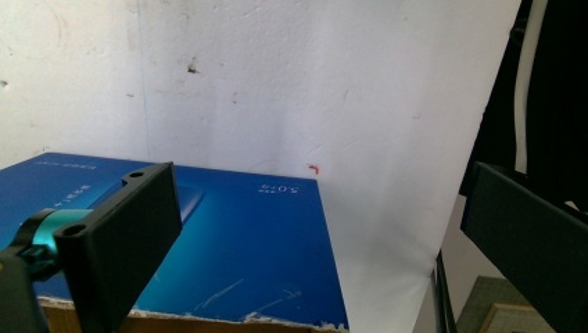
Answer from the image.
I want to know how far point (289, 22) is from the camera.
It's about 23.7cm away.

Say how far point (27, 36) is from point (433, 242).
About 40.6cm, straight-line.

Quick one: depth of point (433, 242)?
Around 31.4cm.

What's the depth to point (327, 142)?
Looks like 27.2cm.

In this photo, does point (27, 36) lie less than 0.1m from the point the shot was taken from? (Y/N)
N

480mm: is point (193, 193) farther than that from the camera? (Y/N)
N

